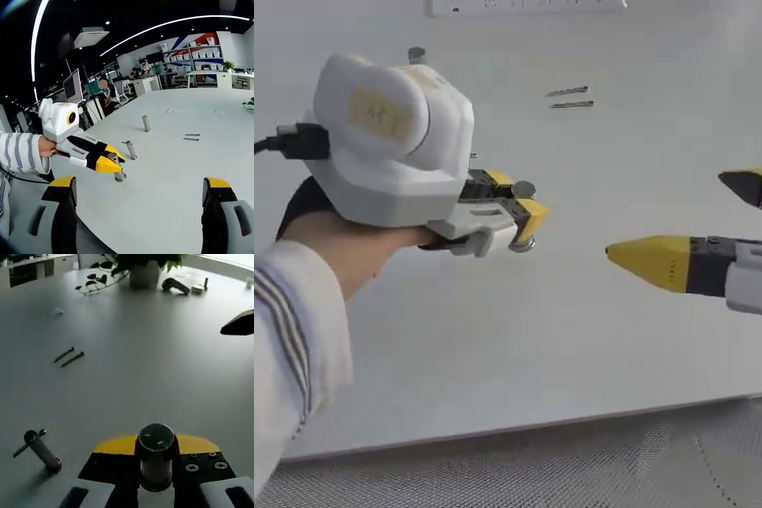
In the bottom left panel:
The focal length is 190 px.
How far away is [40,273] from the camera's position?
2.781 metres

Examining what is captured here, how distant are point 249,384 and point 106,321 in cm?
35.2

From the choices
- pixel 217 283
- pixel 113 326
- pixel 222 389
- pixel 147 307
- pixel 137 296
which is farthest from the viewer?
pixel 217 283

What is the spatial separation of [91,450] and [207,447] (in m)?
0.143

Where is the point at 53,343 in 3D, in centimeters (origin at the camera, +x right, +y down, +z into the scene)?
(-15.7, -7.4, 36.2)

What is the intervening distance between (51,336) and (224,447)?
388 mm

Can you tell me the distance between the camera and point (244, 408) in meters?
0.242

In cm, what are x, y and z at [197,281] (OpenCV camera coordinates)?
(42.0, -60.0, 95.0)

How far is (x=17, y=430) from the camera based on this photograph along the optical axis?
0.682 feet

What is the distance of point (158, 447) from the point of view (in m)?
0.095

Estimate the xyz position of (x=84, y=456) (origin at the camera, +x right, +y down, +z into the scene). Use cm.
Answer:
(-5.0, 8.5, 19.3)

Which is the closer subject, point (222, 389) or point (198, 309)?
point (222, 389)

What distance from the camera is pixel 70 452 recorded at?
195 millimetres

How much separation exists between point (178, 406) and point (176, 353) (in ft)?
0.450

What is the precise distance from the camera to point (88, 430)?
8.62 inches

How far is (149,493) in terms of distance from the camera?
0.534 feet

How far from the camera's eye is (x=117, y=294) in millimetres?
636

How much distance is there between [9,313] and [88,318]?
29.5cm

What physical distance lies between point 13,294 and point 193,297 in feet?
2.644

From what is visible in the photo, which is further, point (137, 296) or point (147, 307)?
point (137, 296)

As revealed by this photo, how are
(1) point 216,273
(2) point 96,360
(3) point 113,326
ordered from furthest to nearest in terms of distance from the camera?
(1) point 216,273
(3) point 113,326
(2) point 96,360

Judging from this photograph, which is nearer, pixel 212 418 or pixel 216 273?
pixel 212 418

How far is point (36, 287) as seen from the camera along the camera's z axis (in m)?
0.724
